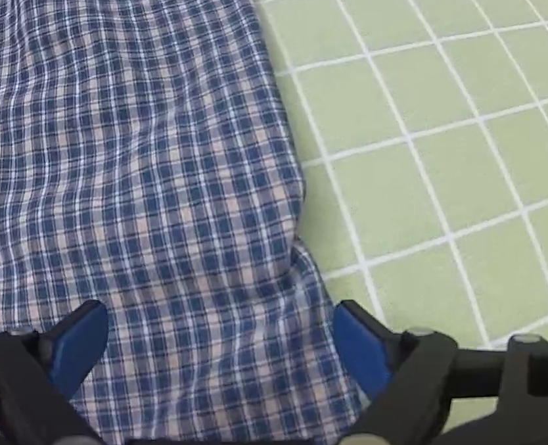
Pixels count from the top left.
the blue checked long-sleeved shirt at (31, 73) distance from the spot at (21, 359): 17.0 cm
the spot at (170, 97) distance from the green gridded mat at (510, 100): 15.6 cm
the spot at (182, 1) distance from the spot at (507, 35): 16.7 cm
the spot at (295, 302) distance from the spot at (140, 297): 5.6 cm
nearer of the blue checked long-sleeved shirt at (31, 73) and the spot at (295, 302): the spot at (295, 302)
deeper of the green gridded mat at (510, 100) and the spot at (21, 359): the green gridded mat at (510, 100)
